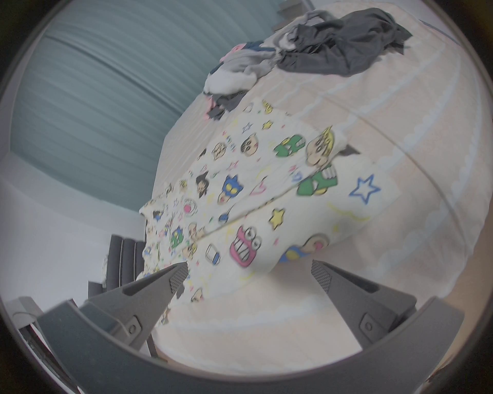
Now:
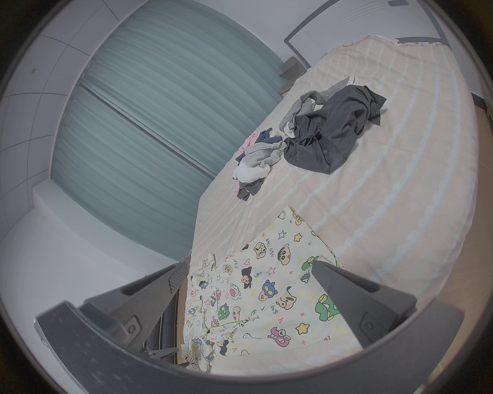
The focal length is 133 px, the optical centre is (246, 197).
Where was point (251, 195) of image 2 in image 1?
[227, 111]
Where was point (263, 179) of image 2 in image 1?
[245, 91]
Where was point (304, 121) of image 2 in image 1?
[310, 31]
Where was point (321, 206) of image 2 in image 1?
[343, 104]
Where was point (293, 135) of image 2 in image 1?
[292, 46]
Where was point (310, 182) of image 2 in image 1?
[319, 83]
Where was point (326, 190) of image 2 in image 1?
[347, 90]
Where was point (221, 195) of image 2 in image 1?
[189, 124]
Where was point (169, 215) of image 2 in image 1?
[131, 161]
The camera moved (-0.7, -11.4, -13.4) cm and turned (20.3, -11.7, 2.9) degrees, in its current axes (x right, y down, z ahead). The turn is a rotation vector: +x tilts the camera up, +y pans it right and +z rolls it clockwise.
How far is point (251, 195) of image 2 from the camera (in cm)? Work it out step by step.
Same point in image 1: (227, 111)
Lens distortion: too large to triangulate
Depth by eye: about 58.7 cm
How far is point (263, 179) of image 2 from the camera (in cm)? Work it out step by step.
Same point in image 1: (245, 91)
Lens distortion: too large to triangulate
Depth by eye: about 56.6 cm
